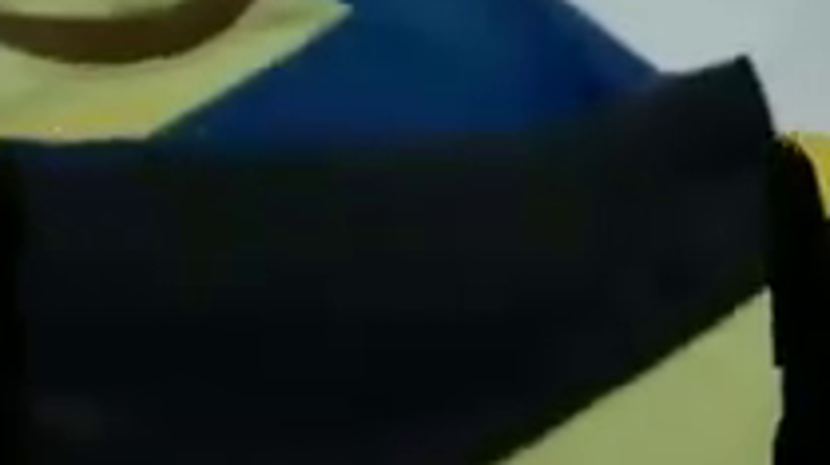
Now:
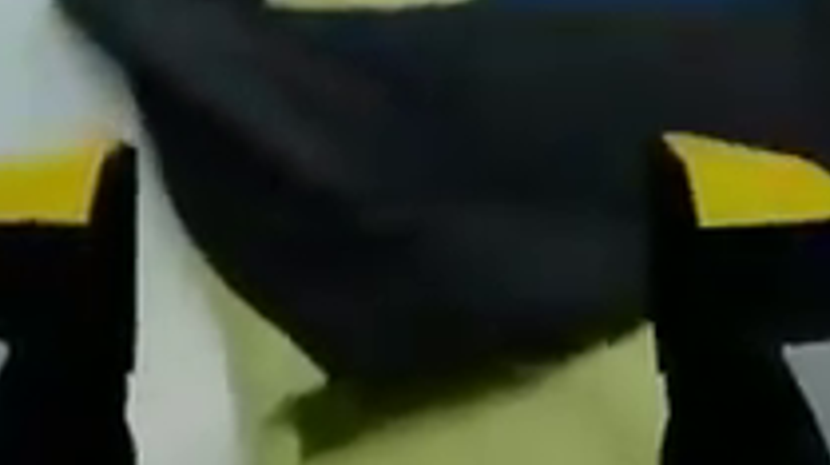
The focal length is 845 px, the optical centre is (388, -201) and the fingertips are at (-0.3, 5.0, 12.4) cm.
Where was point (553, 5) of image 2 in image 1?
[266, 144]
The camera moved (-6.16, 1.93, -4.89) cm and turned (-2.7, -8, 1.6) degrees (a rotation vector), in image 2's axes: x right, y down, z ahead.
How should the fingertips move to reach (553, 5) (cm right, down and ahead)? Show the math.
Same point in image 1: (266, 144)
Lens distortion: too large to triangulate
Depth by eye ≈ 29.2 cm
Right of the camera ≈ 5.9 cm
Down from the camera ≈ 7.4 cm
From the fingertips = (right, down, depth) - fingertips = (5.9, 7.4, 29.2) - (-0.3, 5.0, 12.4) = (6.2, 2.4, 16.8) cm
Between the fingers? no
